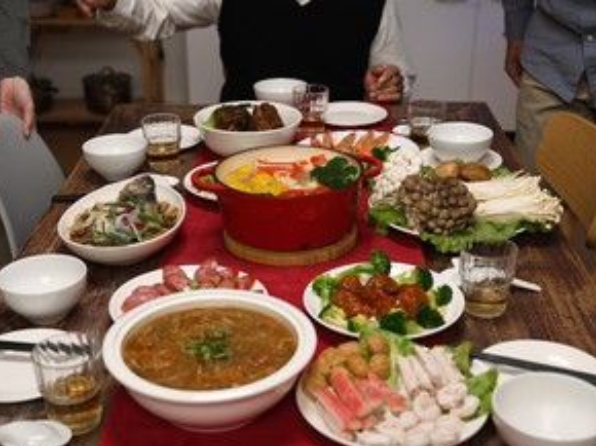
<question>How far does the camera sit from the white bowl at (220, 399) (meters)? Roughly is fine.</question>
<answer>The distance between the lens and the white bowl at (220, 399) is 1.5 m.</answer>
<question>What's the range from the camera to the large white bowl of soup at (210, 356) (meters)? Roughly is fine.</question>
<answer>From where the picture was taken, the large white bowl of soup at (210, 356) is about 1.6 m away.</answer>
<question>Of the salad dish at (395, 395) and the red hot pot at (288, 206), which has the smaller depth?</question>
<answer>For the salad dish at (395, 395) versus the red hot pot at (288, 206), closer to the camera is the salad dish.</answer>
